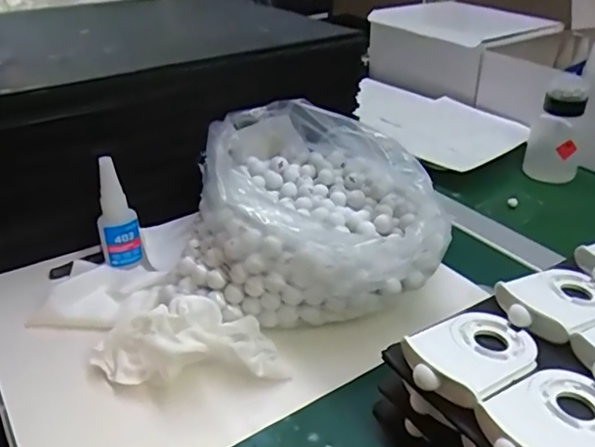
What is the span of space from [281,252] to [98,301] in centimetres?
16.8

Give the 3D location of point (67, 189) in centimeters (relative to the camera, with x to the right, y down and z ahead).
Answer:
(-20.2, -3.0, 49.8)

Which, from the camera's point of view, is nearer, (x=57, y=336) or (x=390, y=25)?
(x=57, y=336)

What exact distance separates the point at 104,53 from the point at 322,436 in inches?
17.89

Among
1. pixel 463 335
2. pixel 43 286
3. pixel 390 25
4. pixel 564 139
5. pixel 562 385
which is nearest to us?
pixel 562 385

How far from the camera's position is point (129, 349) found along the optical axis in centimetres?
41.4

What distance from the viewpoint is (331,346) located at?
450 millimetres

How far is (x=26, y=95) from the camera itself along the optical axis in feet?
1.550

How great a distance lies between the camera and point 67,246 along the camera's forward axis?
53.3cm

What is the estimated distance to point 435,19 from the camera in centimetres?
111.2

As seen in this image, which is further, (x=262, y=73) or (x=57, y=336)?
(x=262, y=73)

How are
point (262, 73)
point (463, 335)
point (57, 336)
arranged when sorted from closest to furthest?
point (463, 335)
point (57, 336)
point (262, 73)

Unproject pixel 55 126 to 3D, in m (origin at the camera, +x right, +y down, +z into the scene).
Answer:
(-0.203, -0.082, 0.475)

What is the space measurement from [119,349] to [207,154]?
19.4cm

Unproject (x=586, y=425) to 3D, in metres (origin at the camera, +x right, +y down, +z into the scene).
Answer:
(0.155, 0.108, 0.303)

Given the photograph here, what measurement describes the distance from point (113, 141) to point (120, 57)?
15.8 centimetres

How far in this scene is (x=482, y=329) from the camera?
37.4cm

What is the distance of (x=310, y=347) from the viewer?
0.452 m

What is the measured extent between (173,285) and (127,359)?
0.255ft

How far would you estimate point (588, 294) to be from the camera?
407mm

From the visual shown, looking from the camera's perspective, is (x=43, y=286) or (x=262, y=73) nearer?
(x=43, y=286)

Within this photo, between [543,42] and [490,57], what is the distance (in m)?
0.128

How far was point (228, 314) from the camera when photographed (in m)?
0.450
